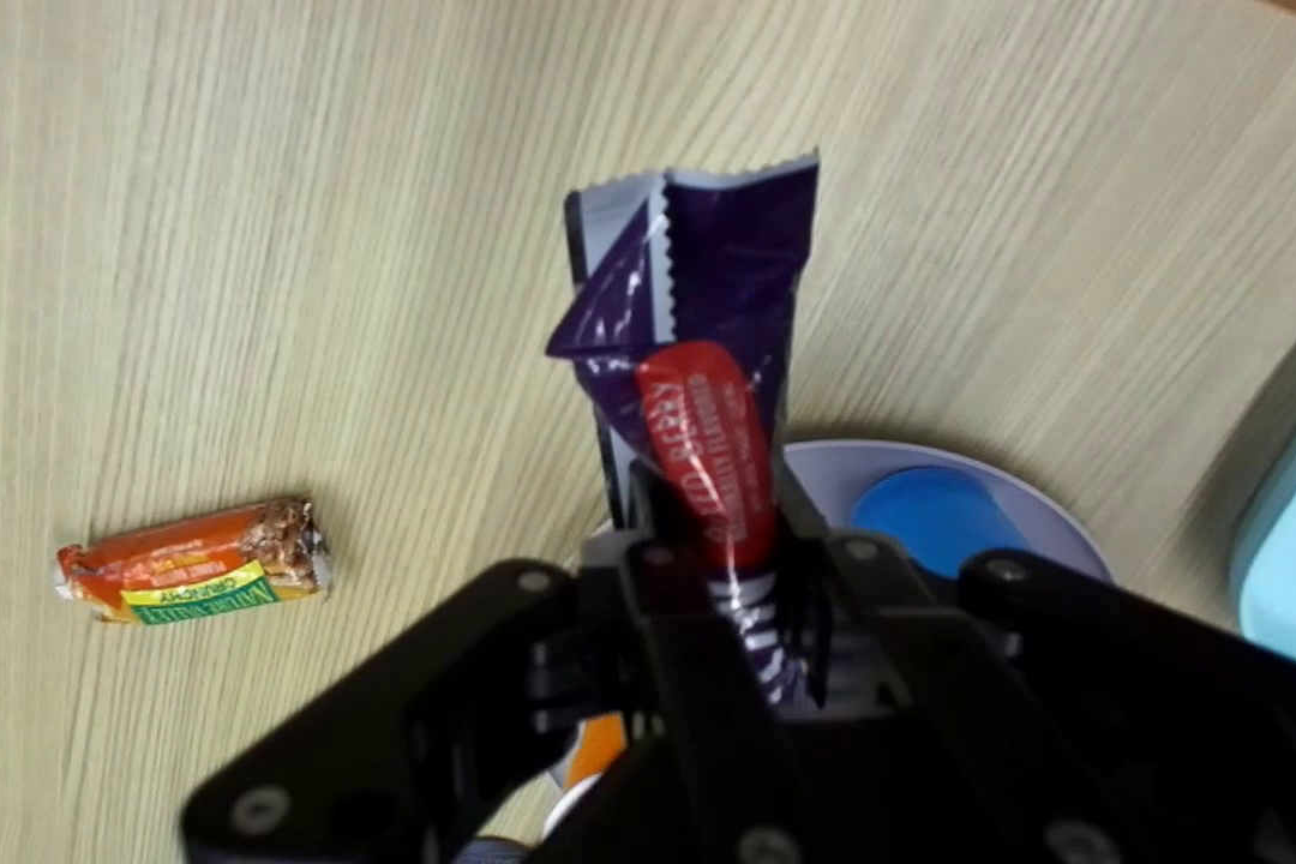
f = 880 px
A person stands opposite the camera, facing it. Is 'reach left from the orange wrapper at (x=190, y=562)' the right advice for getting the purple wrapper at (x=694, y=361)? Yes
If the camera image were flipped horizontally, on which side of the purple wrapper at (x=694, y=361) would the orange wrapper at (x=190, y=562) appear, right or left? Right
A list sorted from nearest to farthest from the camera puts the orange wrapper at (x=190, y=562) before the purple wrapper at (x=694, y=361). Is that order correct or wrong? Wrong
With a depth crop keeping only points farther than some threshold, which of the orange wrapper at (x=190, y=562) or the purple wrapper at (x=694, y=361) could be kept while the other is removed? The orange wrapper
